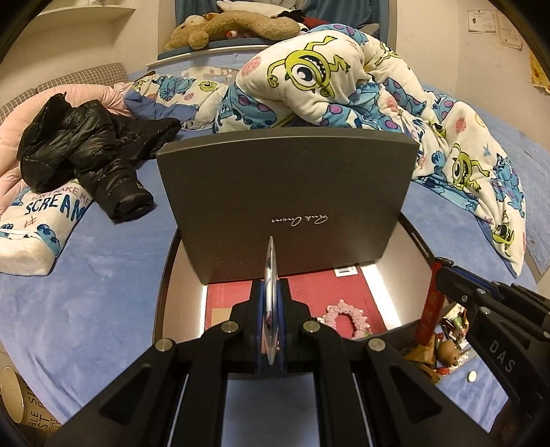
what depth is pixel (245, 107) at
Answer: 58.0 cm
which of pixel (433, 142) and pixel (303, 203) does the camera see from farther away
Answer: pixel (433, 142)
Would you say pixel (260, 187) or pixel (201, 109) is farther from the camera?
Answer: pixel (201, 109)
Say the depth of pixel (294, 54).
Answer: 44.5 cm
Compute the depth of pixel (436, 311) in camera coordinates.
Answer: 12.8 cm
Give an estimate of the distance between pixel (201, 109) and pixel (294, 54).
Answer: 70.1 cm
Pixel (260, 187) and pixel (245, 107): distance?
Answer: 48.2 cm
